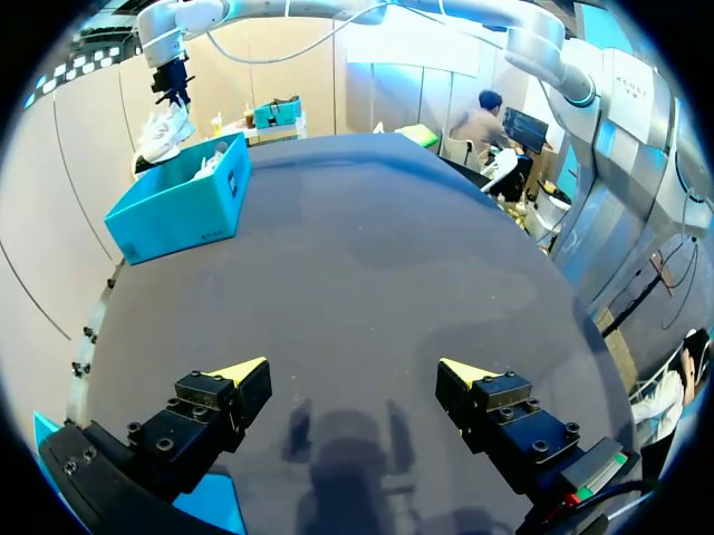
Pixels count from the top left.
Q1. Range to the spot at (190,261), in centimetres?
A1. 37.8 centimetres

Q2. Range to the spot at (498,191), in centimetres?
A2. 200.9 centimetres

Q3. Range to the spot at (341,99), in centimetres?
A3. 179.9 centimetres

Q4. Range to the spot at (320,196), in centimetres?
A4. 52.0 centimetres

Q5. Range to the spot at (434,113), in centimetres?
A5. 180.4 centimetres

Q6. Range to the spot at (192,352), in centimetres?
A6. 25.7 centimetres

